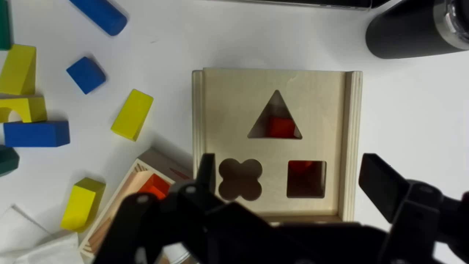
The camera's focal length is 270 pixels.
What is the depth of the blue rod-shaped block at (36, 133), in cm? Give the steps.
Actual size ≈ 2.9 cm
Endpoints: (36, 122), (36, 146)
Size in pixels = 146 − 122 = 24 px
Depth = focal length × actual size / size in pixels = 270 × 2.9 / 24 = 32.6 cm
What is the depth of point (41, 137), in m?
0.325
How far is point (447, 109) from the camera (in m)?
0.376
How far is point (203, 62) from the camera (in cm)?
35.1
